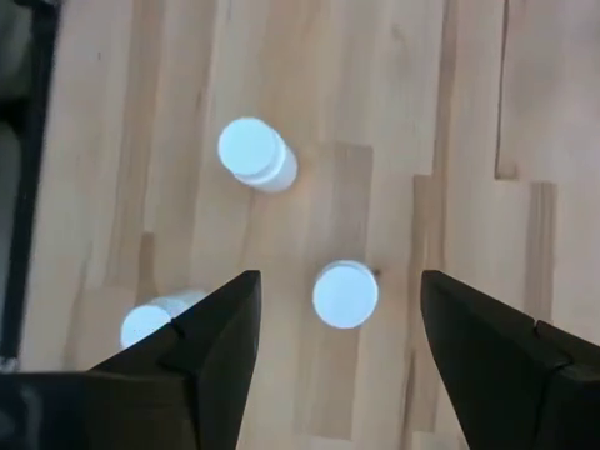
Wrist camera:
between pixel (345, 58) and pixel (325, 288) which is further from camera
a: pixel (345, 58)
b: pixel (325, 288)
a
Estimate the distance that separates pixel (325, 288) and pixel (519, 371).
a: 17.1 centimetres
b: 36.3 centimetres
a
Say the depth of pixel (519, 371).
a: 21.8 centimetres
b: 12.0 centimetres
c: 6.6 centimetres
c
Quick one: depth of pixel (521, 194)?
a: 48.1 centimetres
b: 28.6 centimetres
b
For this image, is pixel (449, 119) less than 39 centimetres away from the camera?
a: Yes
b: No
a
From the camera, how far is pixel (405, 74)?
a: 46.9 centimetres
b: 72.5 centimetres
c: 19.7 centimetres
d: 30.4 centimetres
d
